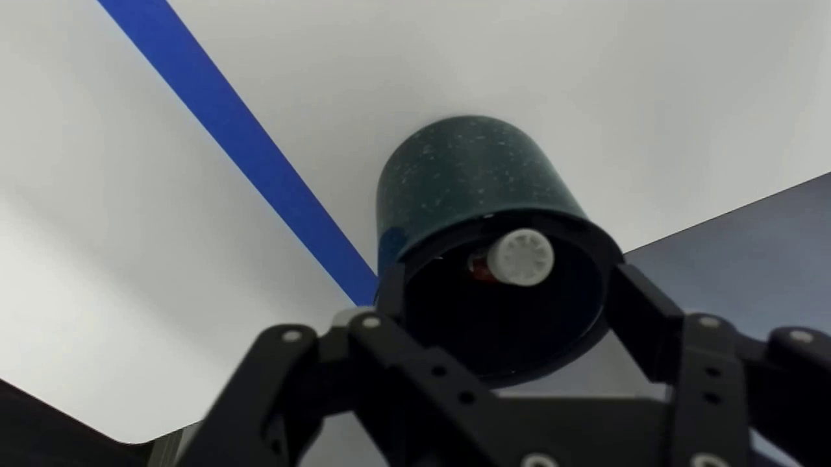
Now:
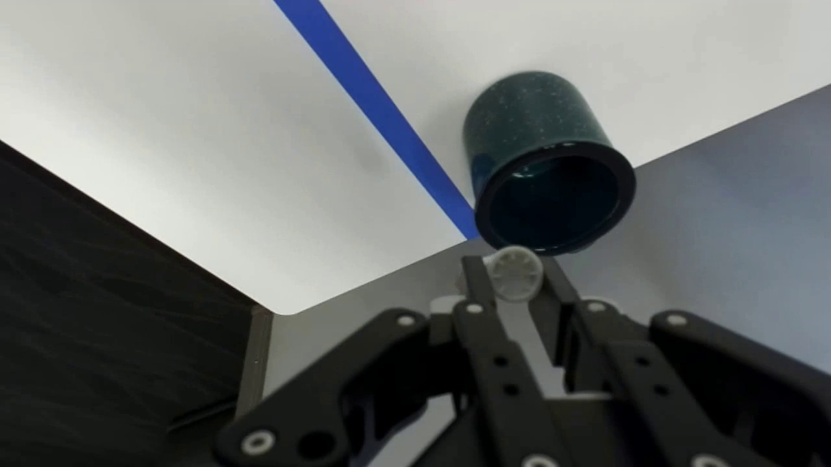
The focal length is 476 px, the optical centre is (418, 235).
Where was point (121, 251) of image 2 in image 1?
hidden
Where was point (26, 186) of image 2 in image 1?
out of view
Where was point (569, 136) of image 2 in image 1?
[524, 201]
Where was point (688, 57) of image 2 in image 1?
[682, 111]
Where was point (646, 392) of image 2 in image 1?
on the gripper
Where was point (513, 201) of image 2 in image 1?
[448, 299]
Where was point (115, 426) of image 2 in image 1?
out of view
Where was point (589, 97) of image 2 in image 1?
[553, 160]
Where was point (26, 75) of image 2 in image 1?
out of view
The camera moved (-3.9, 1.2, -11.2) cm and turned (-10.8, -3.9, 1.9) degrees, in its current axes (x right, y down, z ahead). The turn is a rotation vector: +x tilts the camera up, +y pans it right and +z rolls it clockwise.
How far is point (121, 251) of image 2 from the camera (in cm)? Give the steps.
In image 1: hidden, so can't triangulate
Estimated depth: about 150.2 cm
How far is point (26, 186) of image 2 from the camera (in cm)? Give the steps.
In image 1: out of view, so can't triangulate
Estimated depth: about 128.8 cm
